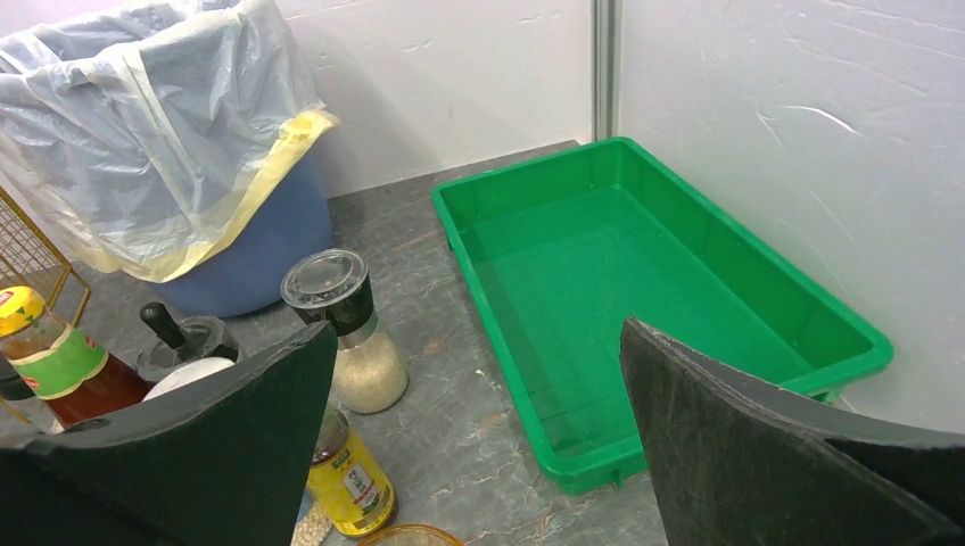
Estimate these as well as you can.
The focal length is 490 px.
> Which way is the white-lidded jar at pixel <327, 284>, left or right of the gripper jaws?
left
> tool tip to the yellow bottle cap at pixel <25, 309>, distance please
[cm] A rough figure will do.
29 cm
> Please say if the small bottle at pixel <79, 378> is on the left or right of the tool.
left
